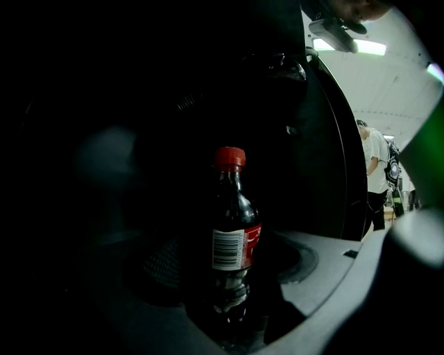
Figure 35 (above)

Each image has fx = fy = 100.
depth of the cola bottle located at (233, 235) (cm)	6.5
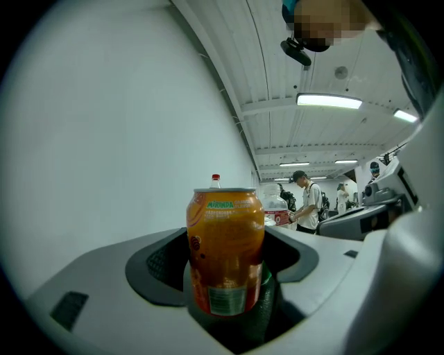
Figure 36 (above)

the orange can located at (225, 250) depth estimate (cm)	5.3
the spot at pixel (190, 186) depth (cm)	69.2
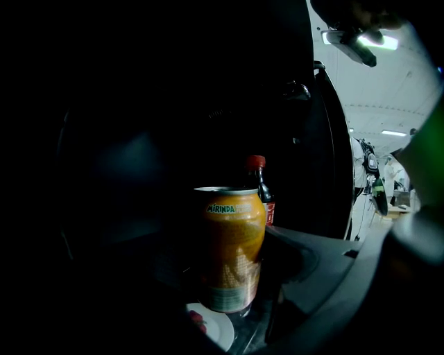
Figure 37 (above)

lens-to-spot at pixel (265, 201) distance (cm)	12.1
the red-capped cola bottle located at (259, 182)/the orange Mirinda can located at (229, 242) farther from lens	red-capped cola bottle
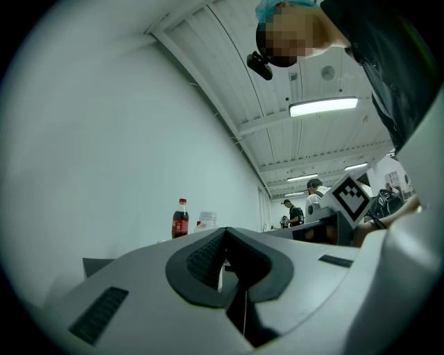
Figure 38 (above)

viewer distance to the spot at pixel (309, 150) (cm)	236.6
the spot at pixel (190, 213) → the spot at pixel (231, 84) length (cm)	171.4
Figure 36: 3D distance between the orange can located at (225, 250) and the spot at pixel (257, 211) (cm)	3.1
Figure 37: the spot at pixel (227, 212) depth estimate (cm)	6.3
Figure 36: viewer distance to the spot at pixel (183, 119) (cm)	64.2
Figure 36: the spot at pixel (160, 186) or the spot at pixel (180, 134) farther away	spot at pixel (180, 134)
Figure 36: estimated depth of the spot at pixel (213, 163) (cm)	105.1
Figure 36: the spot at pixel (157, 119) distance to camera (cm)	45.1
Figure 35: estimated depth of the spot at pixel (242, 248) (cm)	6.5
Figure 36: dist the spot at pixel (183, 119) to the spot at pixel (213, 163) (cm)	51.6
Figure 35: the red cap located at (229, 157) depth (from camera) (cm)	8.4
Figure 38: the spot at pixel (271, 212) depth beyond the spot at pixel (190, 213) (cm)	379.5
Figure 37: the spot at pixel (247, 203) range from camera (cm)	6.8
